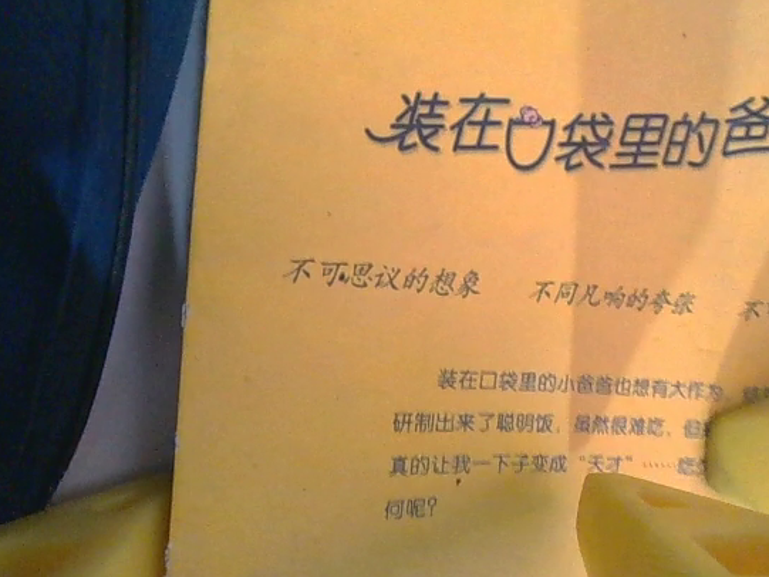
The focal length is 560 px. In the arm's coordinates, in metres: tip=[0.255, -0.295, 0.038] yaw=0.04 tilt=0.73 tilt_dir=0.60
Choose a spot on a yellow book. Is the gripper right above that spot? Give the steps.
Yellow book: pixel (513, 206)
Going straight down, the gripper lands at: (389, 502)
Gap right in the picture ~ 0.021 m
Gap up in the picture ~ 0.049 m
Picture right, in the arm's axes = (cos(yaw), sin(yaw)) = (cos(0.04), sin(0.04)) = (0.999, 0.040)
Picture up, in the arm's axes = (-sin(yaw), cos(yaw)) = (-0.040, 0.999)
Move = gap right * picture right + gap up * picture up = 0.021 * (0.999, 0.040) + 0.049 * (-0.040, 0.999) = (0.019, 0.050) m
Target = tip + move = (0.255, -0.295) + (0.019, 0.050) = (0.274, -0.245) m
Length of the move = sqrt(0.019**2 + 0.050**2) = 0.053 m
Lined up (within 0.02 m)? 0.053 >= 0.02, so no
